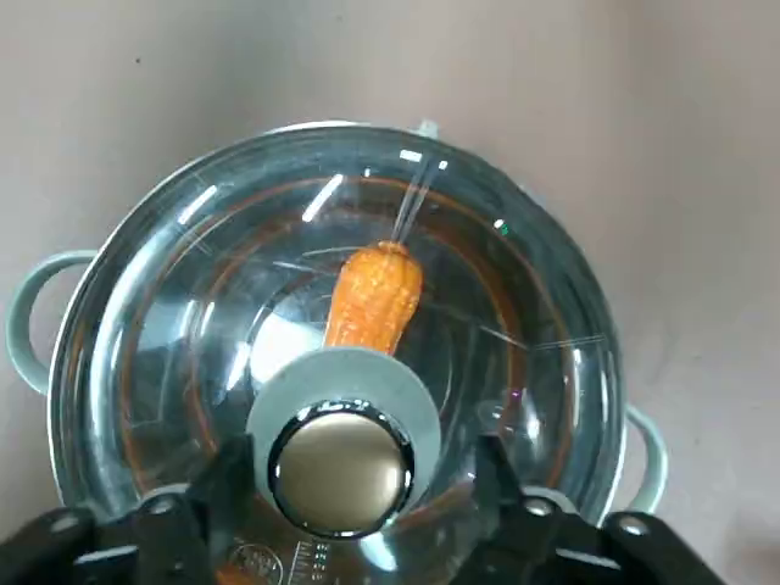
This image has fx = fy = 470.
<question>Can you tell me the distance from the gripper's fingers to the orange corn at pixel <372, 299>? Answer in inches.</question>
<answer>3.8 in</answer>
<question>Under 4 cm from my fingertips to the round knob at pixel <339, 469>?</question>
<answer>yes</answer>
